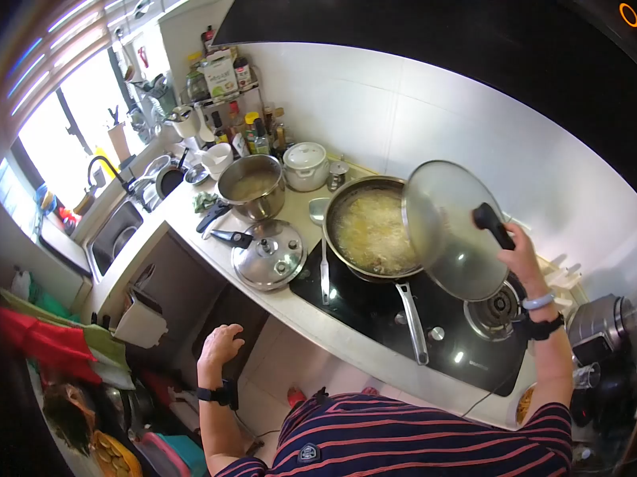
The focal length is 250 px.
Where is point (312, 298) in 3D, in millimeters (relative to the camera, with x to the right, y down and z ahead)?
(-18, 167, 674)

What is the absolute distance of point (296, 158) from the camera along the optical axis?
81.6cm

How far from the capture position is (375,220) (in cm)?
67.5

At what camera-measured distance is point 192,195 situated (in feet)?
3.08

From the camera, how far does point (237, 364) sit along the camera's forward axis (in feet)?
3.93

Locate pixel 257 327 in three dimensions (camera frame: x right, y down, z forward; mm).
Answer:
(-361, 511, 1311)

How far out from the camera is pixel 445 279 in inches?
18.23

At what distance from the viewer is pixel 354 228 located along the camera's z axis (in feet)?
2.20

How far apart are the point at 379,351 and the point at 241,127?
92.9cm

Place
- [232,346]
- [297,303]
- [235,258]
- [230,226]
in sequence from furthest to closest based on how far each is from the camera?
[230,226]
[235,258]
[297,303]
[232,346]

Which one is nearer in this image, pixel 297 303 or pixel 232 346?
pixel 232 346

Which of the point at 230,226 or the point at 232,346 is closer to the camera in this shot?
the point at 232,346

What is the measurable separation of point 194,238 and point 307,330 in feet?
1.75

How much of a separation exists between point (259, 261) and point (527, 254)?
77.4 cm

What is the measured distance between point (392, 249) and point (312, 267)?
23.7 centimetres

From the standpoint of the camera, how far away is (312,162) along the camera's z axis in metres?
0.82

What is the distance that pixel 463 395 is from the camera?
47.1 centimetres

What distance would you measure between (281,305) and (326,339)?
161 millimetres

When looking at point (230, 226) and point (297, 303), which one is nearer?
point (297, 303)

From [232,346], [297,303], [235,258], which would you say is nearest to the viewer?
[232,346]

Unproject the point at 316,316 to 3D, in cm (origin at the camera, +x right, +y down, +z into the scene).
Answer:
(-0.8, 21.4, 64.8)

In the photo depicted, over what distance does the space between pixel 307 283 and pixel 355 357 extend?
9.72 inches

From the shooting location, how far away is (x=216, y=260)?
0.77 meters
